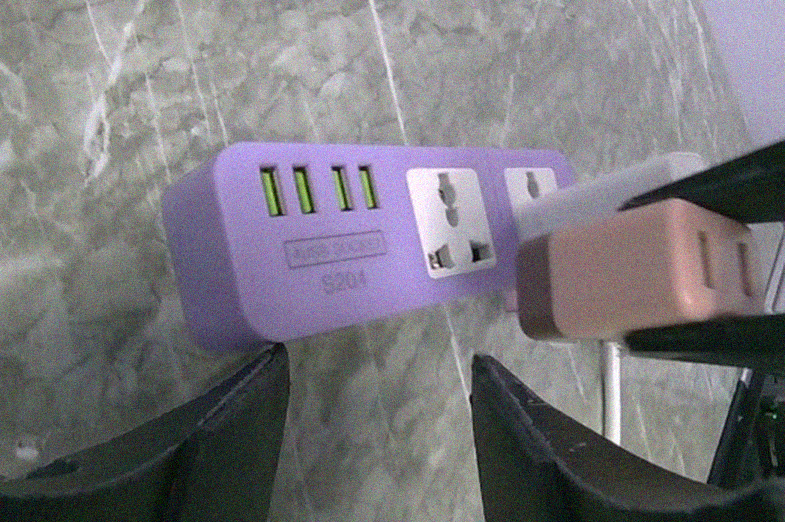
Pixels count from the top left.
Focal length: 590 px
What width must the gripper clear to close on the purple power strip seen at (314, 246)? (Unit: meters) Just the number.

0.05

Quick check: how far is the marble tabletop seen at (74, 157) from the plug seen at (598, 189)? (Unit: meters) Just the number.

0.15

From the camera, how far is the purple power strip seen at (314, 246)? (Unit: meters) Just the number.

0.15

